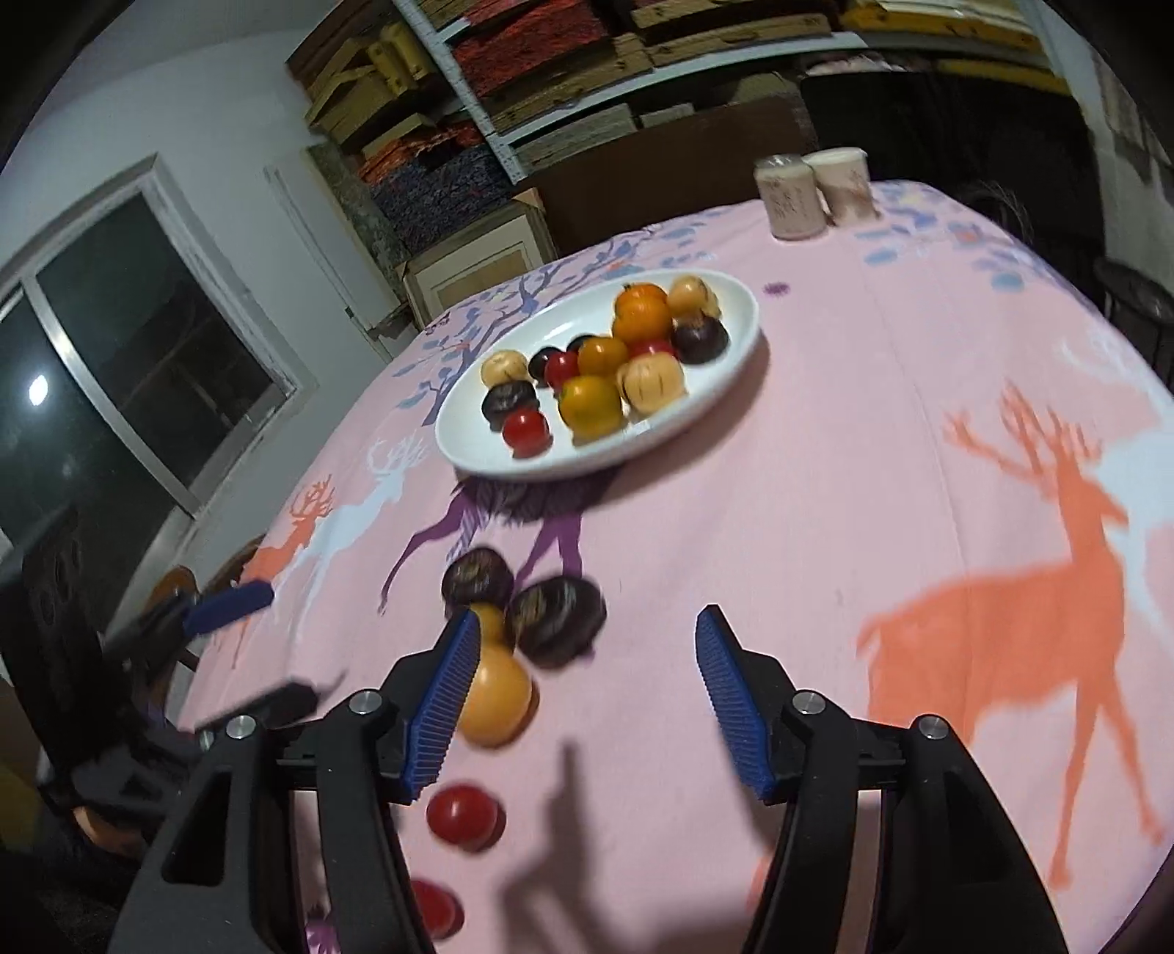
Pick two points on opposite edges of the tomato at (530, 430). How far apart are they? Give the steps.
Real span ≈ 2.9 cm
Edges: (506, 442), (546, 423)
Span in the image = √((546 − 506)² + (442 − 423)²) = 44 px
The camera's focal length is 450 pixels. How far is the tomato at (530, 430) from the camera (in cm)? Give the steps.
Depth = focal length × real span ÷ span in the image = 450 × 2.9 ÷ 44 = 29.7 cm
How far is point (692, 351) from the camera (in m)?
0.285
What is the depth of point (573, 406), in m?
0.263
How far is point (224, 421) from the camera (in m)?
1.091
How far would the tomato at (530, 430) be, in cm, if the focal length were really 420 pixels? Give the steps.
Depth = focal length × real span ÷ span in the image = 420 × 2.9 ÷ 44 = 27.7 cm
